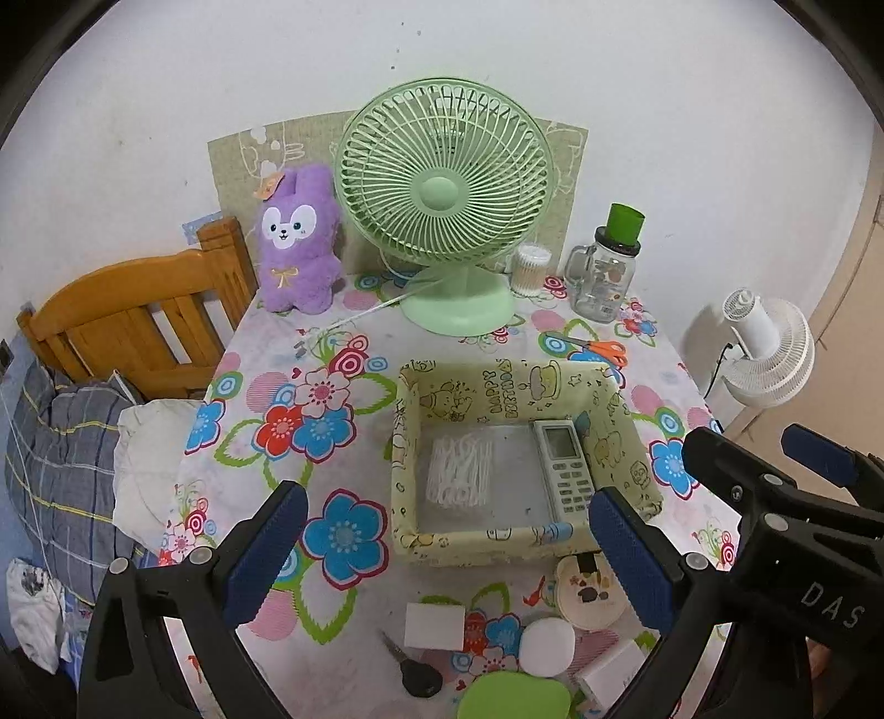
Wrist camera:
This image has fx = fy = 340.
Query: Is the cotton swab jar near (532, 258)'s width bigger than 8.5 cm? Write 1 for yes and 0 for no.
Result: 0
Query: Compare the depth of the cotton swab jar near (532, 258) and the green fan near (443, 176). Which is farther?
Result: the cotton swab jar
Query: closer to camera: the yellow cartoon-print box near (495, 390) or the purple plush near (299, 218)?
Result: the yellow cartoon-print box
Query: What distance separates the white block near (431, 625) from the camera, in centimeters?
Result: 21.2 cm
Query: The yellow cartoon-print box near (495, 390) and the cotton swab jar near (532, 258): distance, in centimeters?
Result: 27.8 cm
